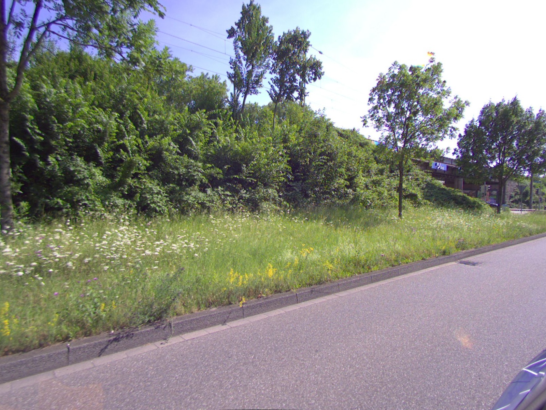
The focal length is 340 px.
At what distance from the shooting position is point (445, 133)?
55.8 feet

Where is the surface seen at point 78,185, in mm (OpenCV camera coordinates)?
(-5310, -509, 9065)

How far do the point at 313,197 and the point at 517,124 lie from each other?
19986 mm

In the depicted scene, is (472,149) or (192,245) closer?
(192,245)

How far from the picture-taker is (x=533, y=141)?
81.7 feet

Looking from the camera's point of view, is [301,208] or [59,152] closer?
[59,152]

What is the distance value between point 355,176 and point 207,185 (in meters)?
10.6

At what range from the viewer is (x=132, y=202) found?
9349mm

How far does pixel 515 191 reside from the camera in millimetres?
73970

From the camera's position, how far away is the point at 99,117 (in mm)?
10609

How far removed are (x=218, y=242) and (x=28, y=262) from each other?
338 centimetres

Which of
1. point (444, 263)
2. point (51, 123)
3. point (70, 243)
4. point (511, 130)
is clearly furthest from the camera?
point (511, 130)

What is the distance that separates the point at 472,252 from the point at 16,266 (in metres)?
10.7

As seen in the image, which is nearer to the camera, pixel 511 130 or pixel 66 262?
pixel 66 262

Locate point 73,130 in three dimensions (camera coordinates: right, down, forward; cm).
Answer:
(-706, -255, 1170)

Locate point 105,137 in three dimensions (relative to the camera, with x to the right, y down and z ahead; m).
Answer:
(-5.23, -2.01, 10.38)

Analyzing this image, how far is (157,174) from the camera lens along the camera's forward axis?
35.3ft

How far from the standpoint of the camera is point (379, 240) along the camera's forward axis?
9369 mm

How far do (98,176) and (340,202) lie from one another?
11346mm

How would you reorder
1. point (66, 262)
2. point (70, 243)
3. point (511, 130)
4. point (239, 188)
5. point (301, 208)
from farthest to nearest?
point (511, 130)
point (301, 208)
point (239, 188)
point (70, 243)
point (66, 262)

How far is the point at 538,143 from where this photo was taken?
2342 centimetres

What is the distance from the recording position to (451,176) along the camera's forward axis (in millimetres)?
63287

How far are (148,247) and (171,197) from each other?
3336 millimetres
